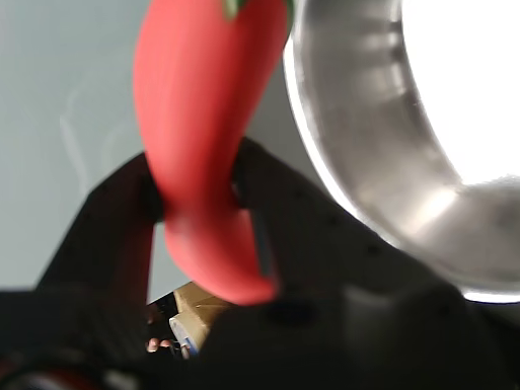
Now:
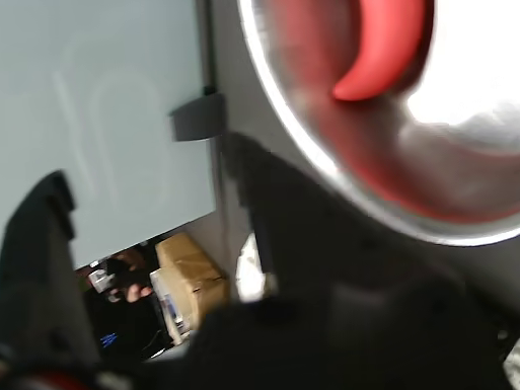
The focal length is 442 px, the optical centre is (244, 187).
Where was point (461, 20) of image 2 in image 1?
[492, 75]
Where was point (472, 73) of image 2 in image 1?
[502, 126]
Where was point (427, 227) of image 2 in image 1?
[473, 283]
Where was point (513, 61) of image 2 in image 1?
out of view
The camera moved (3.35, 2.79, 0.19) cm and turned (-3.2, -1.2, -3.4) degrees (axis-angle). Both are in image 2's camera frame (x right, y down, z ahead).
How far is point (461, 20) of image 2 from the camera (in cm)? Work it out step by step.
In image 1: (492, 75)
Lens distortion: too large to triangulate
Estimated depth ~ 22.2 cm
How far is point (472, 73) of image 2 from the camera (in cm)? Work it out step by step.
In image 1: (502, 126)
Lens distortion: too large to triangulate
Estimated depth ~ 23.1 cm
